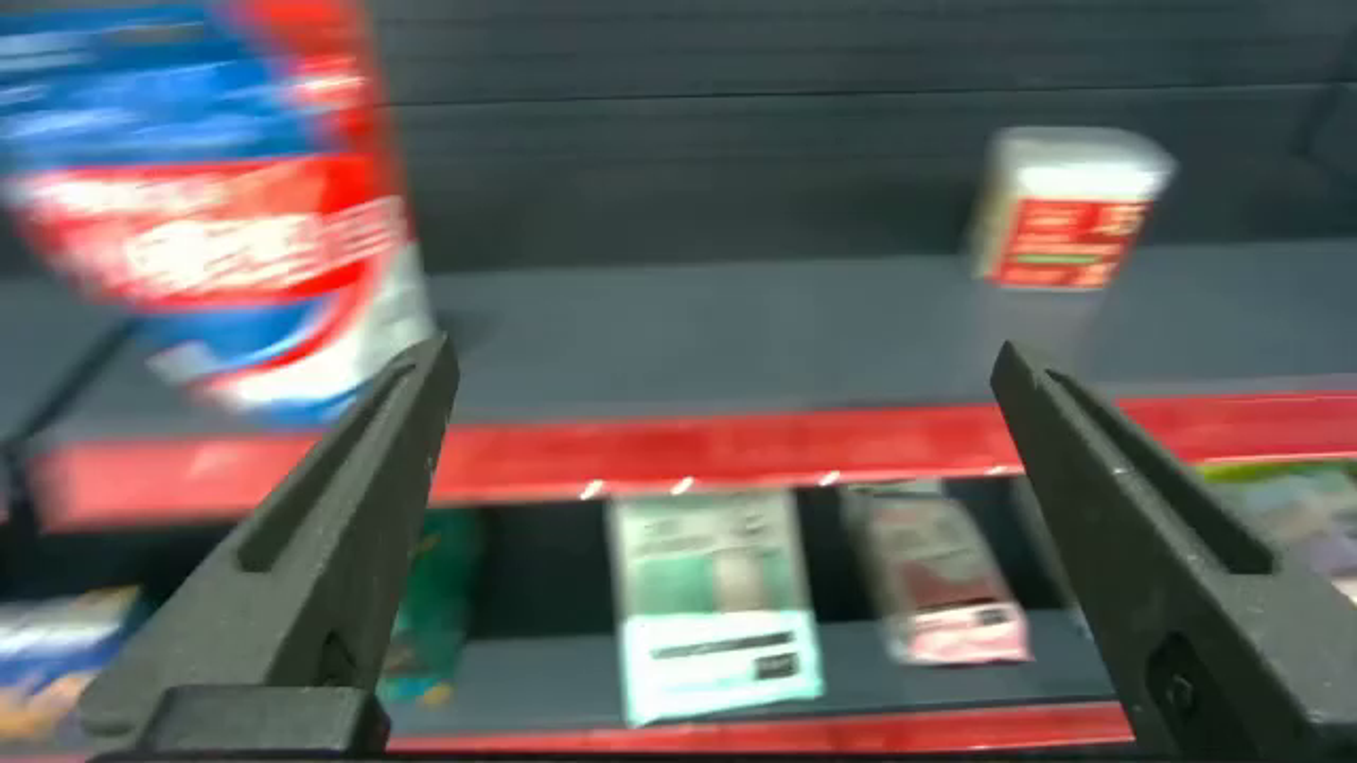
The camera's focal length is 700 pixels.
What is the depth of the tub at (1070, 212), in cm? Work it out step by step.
Actual size ≈ 9.1 cm
Edge pixels: (1068, 287), (1074, 128)
Size in pixels = sqrt((1074 - 1068)^2 + (287 - 128)^2) = 159 px
Depth = focal length * actual size / size in pixels = 700 * 9.1 / 159 = 40.1 cm
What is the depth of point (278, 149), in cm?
28.5
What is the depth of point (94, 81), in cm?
27.0
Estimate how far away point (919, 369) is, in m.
0.377
